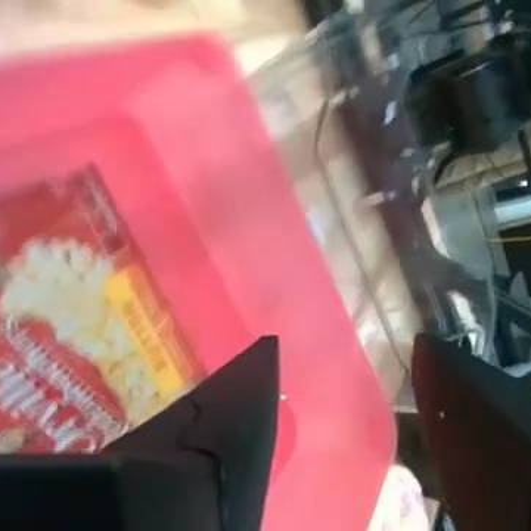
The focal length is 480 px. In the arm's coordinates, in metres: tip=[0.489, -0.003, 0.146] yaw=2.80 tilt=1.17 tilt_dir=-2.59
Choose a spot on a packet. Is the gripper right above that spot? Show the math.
Packet: pixel (55, 347)
Spot straight below the gripper: (40, 409)
Gap right in the picture ~ -0.001 m
Gap up in the picture ~ 0.023 m
Picture right, in the arm's axes = (cos(yaw), sin(yaw)) = (cos(2.80), sin(2.80)) = (-0.942, 0.335)
Picture up, in the arm's axes = (-sin(yaw), cos(yaw)) = (-0.335, -0.942)
Move = gap right * picture right + gap up * picture up = -0.001 * (-0.942, 0.335) + 0.023 * (-0.335, -0.942) = (-0.007, -0.022) m
Target = tip + move = (0.489, -0.003) + (-0.007, -0.022) = (0.482, -0.025) m
Length of the move = sqrt((-0.007)**2 + (-0.022)**2) = 0.023 m
Lined up (within 0.02 m)? 0.023 >= 0.02, so no
